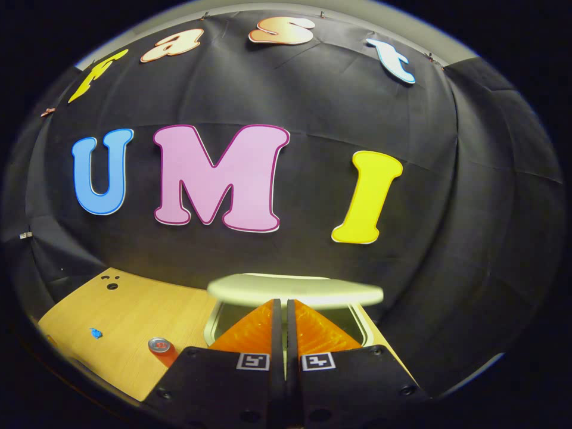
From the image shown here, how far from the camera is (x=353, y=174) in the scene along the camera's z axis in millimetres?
452

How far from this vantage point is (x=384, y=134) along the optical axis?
1.379 feet

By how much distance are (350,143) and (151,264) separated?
0.766 m

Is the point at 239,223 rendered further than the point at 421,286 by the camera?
No

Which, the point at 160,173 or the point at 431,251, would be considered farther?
the point at 431,251

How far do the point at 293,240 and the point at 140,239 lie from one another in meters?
0.488

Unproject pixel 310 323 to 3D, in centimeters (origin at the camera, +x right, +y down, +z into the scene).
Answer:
(1.6, 8.0, 10.5)

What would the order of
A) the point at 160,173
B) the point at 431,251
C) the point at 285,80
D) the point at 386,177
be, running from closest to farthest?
the point at 285,80 → the point at 160,173 → the point at 386,177 → the point at 431,251

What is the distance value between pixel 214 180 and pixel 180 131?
17.3 centimetres

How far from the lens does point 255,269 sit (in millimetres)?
547

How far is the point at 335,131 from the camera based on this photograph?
0.412m

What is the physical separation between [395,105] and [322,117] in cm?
24.2

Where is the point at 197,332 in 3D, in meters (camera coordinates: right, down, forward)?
(-0.249, 0.378, 0.401)

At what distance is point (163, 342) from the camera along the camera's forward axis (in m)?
0.252

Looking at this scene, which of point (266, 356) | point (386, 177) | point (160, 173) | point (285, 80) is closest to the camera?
point (266, 356)

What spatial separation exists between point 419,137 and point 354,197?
315mm

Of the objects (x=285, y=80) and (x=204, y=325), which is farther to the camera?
(x=204, y=325)

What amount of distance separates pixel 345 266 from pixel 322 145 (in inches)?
15.91

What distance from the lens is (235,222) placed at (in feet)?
1.567

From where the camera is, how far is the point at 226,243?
1.655 ft

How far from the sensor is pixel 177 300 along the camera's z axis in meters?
0.533

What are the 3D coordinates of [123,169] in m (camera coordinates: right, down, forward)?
(-0.455, -0.149, 0.377)

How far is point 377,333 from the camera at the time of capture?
420 mm
